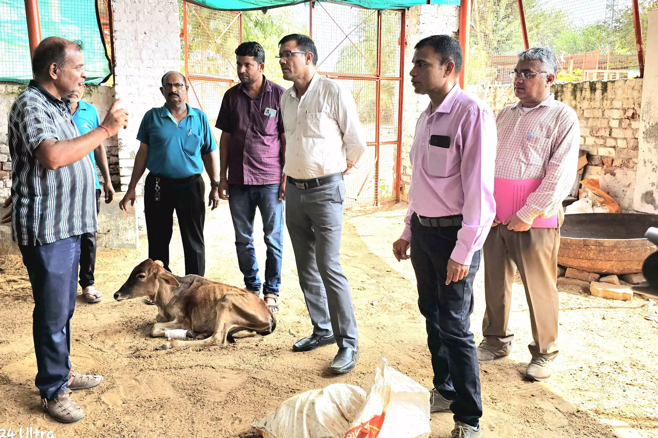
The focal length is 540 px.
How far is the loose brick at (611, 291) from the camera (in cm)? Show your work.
Opposite edges: (589, 288), (632, 294)
Actual size ≈ 39.7 cm
Size in the image = √((632 - 589)² + (294 - 288)²) = 43 px
Distance from the camera = focal length × actual size / size in the image = 540 × 39.7 / 43 = 498.6 cm
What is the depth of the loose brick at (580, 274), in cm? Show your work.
Opposite edges: (565, 271), (599, 279)
Actual size ≈ 34.3 cm
Size in the image = √((599 - 565)² + (279 - 271)²) = 35 px
Distance from the camera = focal length × actual size / size in the image = 540 × 34.3 / 35 = 529.2 cm
